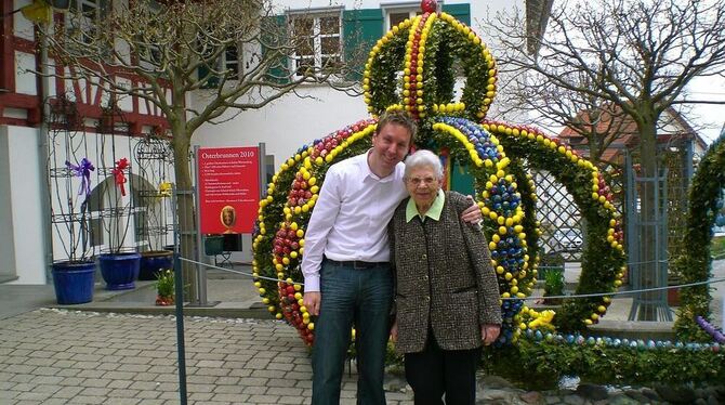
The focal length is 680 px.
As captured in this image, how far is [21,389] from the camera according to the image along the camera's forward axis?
5172 mm

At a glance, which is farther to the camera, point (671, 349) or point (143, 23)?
point (143, 23)

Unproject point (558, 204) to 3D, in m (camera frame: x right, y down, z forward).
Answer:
(3.00, 0.02, 10.38)

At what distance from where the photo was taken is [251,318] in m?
8.05

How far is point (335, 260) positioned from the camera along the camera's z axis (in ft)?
10.7

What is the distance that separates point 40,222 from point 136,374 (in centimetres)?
566

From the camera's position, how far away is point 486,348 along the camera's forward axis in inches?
179

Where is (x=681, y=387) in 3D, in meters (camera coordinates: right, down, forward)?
(2.11, 1.22, 4.49)

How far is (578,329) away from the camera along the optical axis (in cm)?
524

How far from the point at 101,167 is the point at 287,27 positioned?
4123 mm

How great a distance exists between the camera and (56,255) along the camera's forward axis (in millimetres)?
10523

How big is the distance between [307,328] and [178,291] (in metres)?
1.15

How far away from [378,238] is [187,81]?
24.7ft

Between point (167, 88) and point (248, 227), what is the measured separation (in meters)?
7.04

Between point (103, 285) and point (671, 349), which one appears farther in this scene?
point (103, 285)

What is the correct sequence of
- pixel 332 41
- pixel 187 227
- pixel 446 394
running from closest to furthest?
pixel 446 394 < pixel 187 227 < pixel 332 41

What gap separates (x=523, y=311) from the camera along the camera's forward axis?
489 cm

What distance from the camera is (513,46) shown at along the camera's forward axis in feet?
40.3

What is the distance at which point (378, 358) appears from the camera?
10.8ft

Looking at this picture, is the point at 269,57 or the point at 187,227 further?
the point at 269,57

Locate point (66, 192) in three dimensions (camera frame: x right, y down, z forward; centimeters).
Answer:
(-475, -16, 1088)

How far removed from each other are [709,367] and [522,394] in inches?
48.0

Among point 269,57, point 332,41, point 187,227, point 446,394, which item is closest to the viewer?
point 446,394
